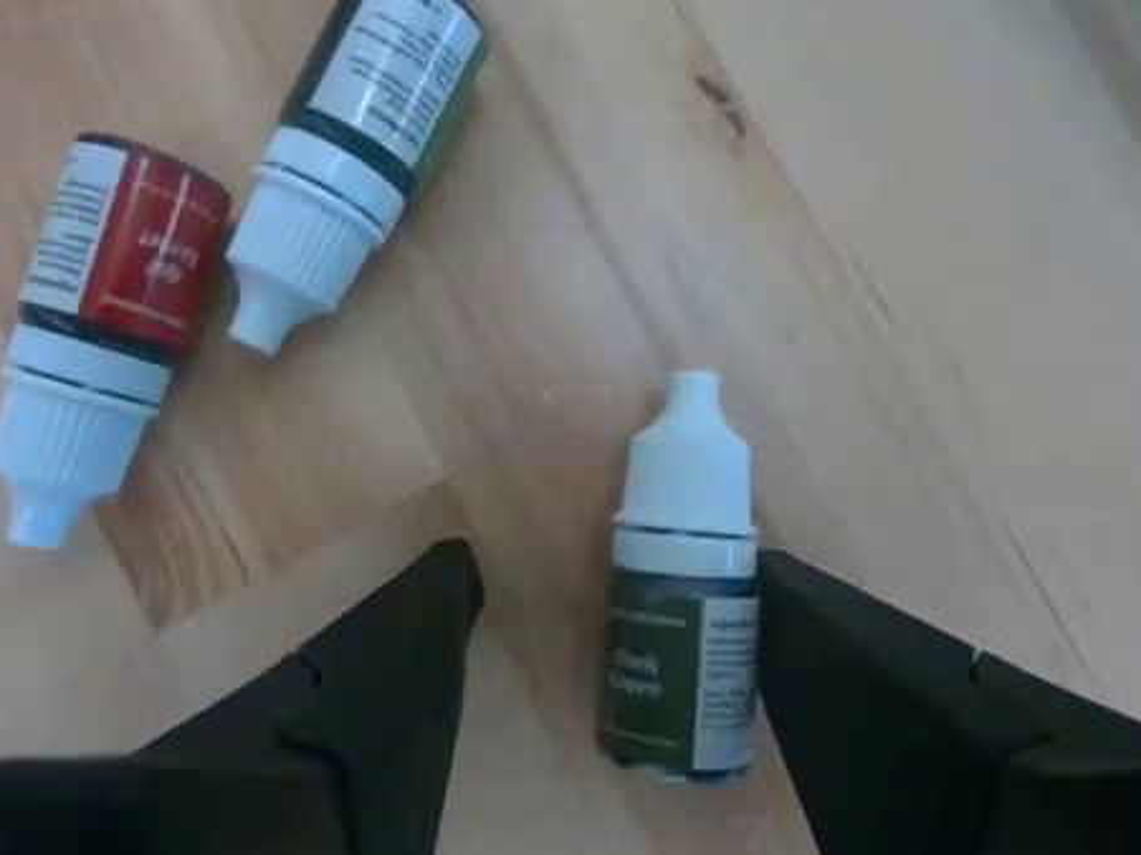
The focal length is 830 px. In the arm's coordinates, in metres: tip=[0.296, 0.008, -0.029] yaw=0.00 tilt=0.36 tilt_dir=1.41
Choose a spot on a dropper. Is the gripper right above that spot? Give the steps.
Dropper: at (684, 588)
Where the gripper would land: (606, 579)
Gap right in the image ≈ 0.005 m
Gap up in the image ≈ 0.003 m
Image right, in the arm's axes = (cos(yaw), sin(yaw)) = (cos(0.00), sin(0.00)) = (1.000, 0.000)
Image up, in the arm's axes = (-sin(yaw), cos(yaw)) = (0.000, 1.000)
Move = gap right · image right + gap up · image up = 0.005 · (1.000, 0.000) + 0.003 · (0.000, 1.000) = (0.005, 0.003) m
Goal = tip + move = (0.296, 0.008) + (0.005, 0.003) = (0.301, 0.011) m
Distance to move = √(0.005² + 0.003²) = 0.006 m
Lined up (within 0.02 m)? 0.006 < 0.02, so yes
